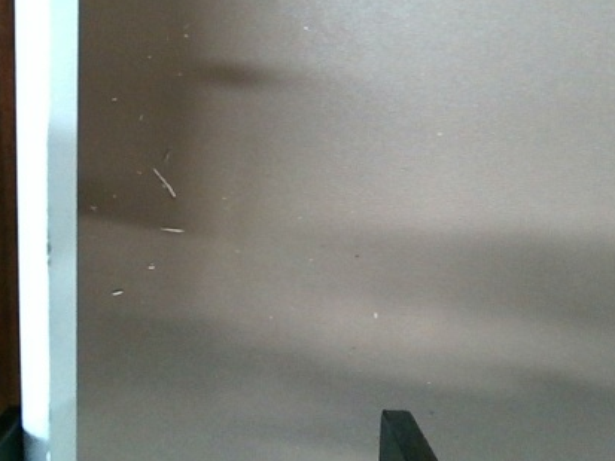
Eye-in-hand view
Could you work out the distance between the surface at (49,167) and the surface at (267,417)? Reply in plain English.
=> As the crow flies, the surface at (49,167) to the surface at (267,417) is 8.1 in.
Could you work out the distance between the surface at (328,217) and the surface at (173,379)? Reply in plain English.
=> As the crow flies, the surface at (328,217) to the surface at (173,379) is 4.7 in.
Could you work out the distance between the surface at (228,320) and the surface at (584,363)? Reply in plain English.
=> As the crow flies, the surface at (228,320) to the surface at (584,363) is 6.1 in.
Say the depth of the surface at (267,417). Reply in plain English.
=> Seen from the camera, the surface at (267,417) lies at a depth of 11.4 in.
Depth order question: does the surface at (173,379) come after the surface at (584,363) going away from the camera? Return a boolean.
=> True
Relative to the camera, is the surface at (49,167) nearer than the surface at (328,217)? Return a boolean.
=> True
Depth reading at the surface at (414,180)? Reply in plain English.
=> The z-distance from the camera to the surface at (414,180) is 9.8 in.
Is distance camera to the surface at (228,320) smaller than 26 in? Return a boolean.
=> True
